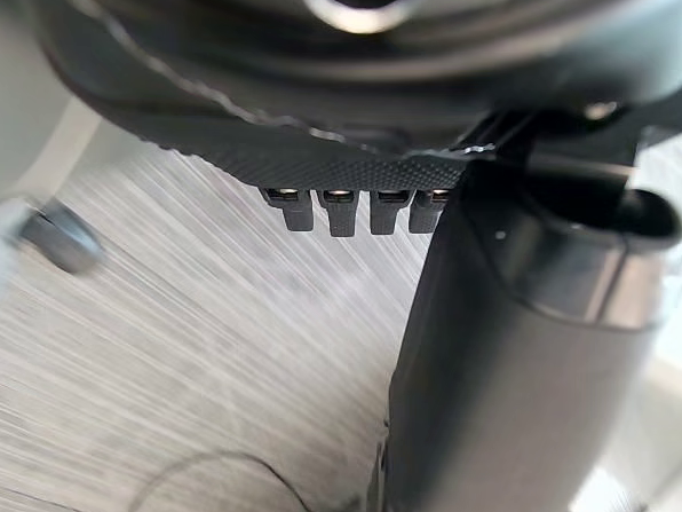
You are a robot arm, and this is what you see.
> Pixel (189, 486) — depth in centimetres? No need to be exact. Format: JSON
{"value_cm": 76}
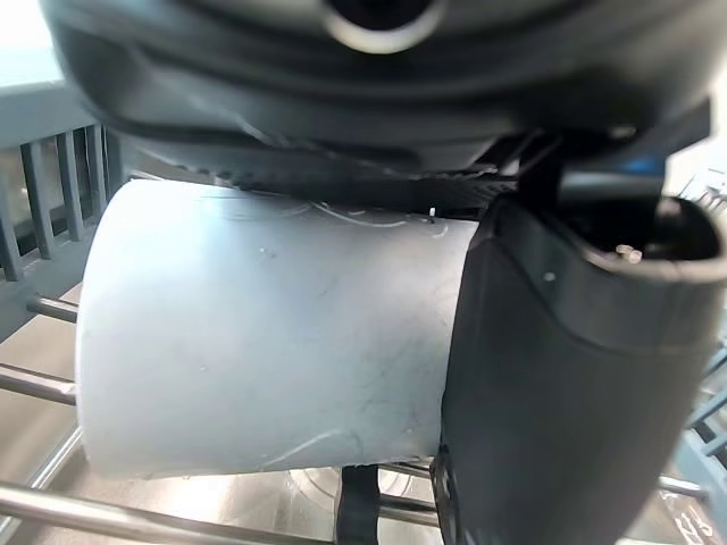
> Pixel (588, 336) — depth in centimetres? No need to be exact. Format: JSON
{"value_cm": 5}
